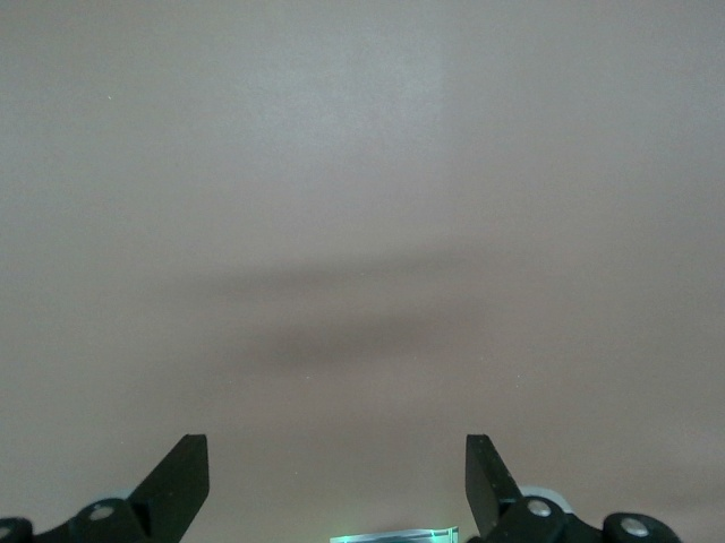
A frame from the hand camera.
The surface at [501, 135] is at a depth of 20.7 inches.
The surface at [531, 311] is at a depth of 23.0 inches.
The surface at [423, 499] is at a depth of 25.5 inches.
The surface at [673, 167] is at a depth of 21.6 inches.
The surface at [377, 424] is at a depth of 24.1 inches.
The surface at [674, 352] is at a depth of 24.1 inches.
